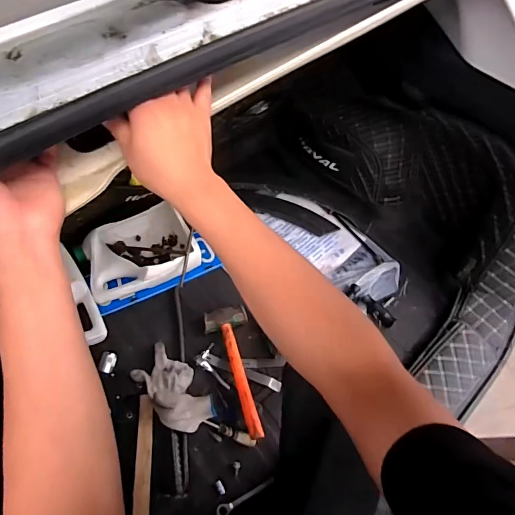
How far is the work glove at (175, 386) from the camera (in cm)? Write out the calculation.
Edge pixels: (154, 345), (206, 421)
Real size ≈ 21.0 cm
Size in the image = √((206 - 154)² + (421 - 345)²) = 92 px
Focal length ≈ 400 px
Depth = focal length · real size / size in the image = 400 · 21.0 / 92 = 91.3 cm
